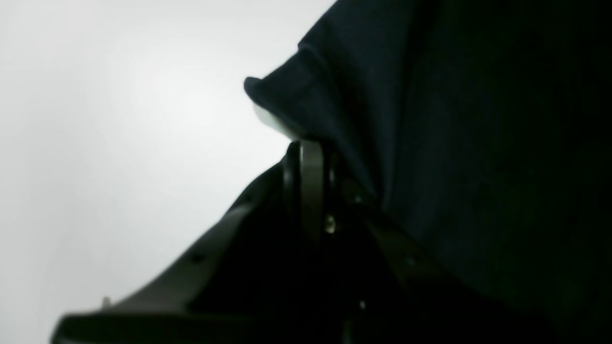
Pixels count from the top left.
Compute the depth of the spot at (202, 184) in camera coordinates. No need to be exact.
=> About 5 inches from the camera.
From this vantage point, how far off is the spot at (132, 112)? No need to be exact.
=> Close to 6 inches.
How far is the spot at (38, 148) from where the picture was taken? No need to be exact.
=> Depth: 6 inches.
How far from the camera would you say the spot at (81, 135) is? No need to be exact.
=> 6 inches, roughly.
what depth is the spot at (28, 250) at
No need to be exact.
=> Depth: 6 inches.
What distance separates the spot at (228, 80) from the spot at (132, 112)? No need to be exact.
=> Somewhere around 2 inches.
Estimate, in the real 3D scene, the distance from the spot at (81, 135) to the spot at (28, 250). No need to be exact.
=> About 3 inches apart.
